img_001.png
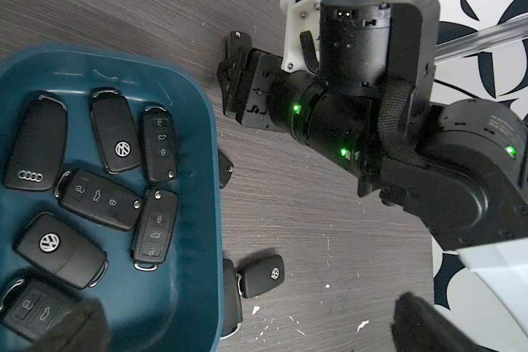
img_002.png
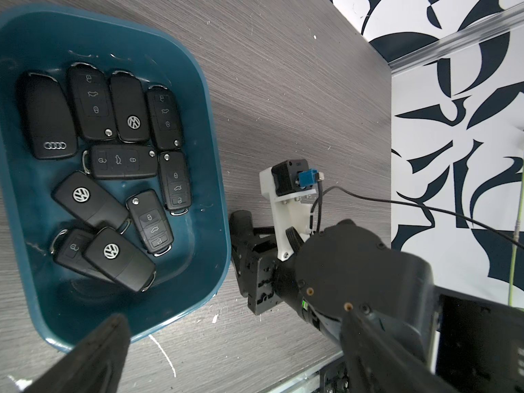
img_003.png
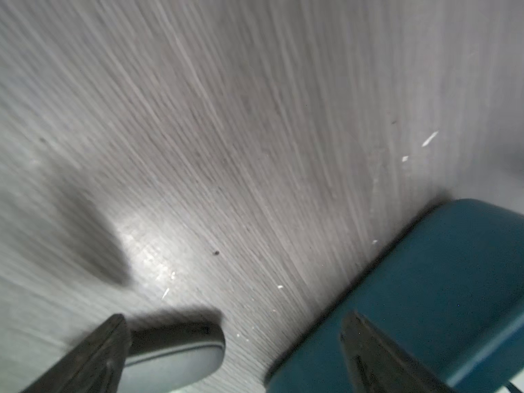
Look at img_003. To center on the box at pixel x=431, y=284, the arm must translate right.
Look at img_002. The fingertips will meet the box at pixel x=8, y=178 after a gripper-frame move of 141 millimeters left, 33 millimeters up and 73 millimeters forward.
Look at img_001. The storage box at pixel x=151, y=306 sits 230 millimeters from the gripper's fingertips.
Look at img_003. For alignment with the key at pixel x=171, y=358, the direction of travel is left.
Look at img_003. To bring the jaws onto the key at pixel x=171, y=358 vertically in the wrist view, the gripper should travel 31 millimeters down.
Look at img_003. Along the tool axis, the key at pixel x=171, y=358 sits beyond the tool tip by 6 millimeters.
